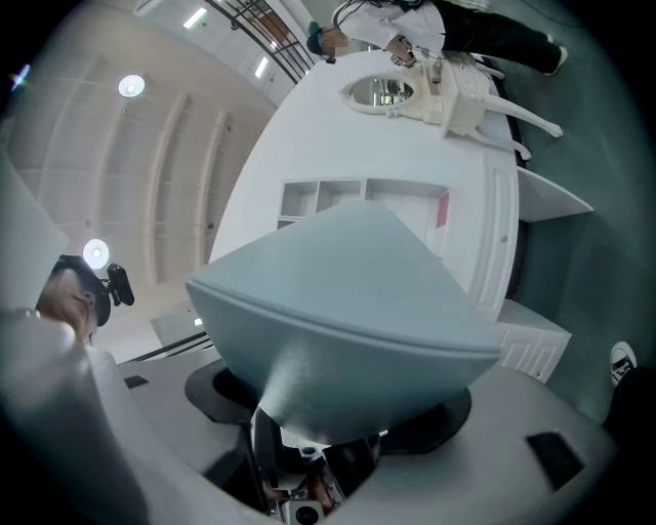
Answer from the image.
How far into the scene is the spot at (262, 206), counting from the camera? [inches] It's 61.3 in away.
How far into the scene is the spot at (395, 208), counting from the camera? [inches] It's 41.9 in away.
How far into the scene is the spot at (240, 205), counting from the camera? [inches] It's 67.7 in away.
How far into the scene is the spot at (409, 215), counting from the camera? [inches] It's 40.5 in away.
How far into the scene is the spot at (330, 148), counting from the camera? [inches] It's 47.0 in away.
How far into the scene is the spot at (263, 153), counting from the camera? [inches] It's 59.5 in away.
